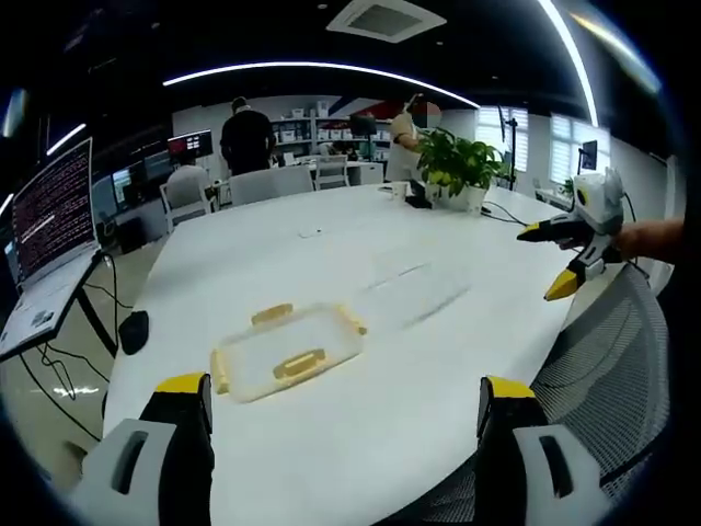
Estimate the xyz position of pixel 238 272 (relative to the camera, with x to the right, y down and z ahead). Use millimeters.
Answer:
(-229, 4, 451)

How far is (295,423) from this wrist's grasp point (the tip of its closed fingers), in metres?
0.128

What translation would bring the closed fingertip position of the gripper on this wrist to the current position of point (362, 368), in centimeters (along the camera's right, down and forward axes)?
(2.0, 6.2, 12.5)

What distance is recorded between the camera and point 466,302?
13.46 inches

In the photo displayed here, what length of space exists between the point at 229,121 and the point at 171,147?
110.1cm

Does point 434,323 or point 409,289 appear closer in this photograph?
point 434,323

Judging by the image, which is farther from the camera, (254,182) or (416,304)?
(254,182)

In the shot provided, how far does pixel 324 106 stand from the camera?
16.806 ft

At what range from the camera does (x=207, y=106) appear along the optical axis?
3999 mm

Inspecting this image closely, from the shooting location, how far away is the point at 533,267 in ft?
1.413

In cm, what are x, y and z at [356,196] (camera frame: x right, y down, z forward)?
(4.3, -33.7, 102.5)

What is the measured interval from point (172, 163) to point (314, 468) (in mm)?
3460

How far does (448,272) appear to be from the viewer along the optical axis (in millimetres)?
428

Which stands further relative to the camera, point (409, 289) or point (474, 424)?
point (409, 289)

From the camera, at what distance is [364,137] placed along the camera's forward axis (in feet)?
15.483

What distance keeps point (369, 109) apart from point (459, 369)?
6.997 meters

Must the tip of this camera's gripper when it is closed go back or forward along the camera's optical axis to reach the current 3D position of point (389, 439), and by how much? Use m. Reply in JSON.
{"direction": "forward", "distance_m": 0.047}

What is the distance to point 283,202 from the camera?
3.290 feet

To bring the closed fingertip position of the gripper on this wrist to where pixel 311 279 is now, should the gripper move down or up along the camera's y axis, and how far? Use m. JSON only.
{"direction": "up", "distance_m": 0.033}

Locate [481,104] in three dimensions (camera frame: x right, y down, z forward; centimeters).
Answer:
(369.2, -455.9, 434.5)

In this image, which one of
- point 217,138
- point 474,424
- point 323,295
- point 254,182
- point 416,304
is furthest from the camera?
point 217,138

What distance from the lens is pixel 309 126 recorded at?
202.34 inches

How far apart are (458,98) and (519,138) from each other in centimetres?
197.9

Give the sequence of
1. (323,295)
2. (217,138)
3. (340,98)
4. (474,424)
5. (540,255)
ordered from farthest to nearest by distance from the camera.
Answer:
(340,98), (217,138), (540,255), (323,295), (474,424)

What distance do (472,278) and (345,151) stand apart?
4833 millimetres

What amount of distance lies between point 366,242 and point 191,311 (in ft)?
1.351

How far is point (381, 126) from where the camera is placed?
16.789ft
